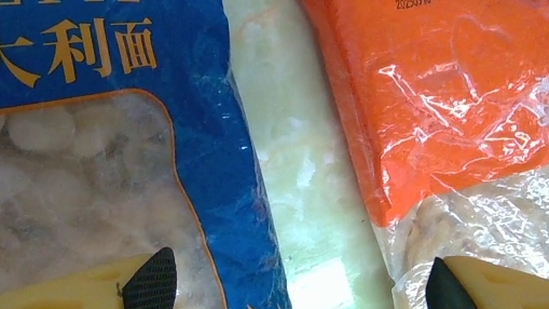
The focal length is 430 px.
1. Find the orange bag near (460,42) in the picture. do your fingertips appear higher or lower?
lower
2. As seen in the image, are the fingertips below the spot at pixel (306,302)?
no
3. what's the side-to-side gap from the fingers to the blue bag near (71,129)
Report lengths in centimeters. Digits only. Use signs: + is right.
-6.5
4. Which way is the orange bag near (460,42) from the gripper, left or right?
right
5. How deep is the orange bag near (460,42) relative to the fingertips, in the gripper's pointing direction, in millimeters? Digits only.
108
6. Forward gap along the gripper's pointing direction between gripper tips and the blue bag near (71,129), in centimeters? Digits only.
3.2
